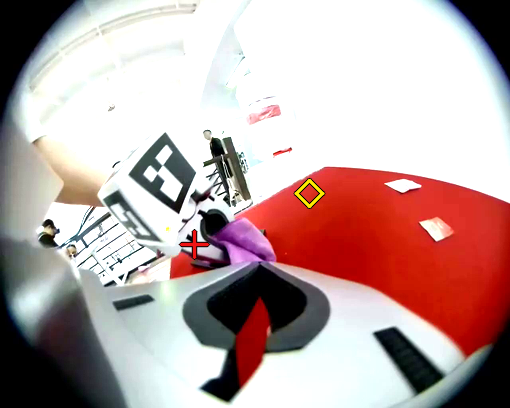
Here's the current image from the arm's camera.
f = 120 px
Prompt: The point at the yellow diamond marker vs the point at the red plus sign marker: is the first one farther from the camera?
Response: yes

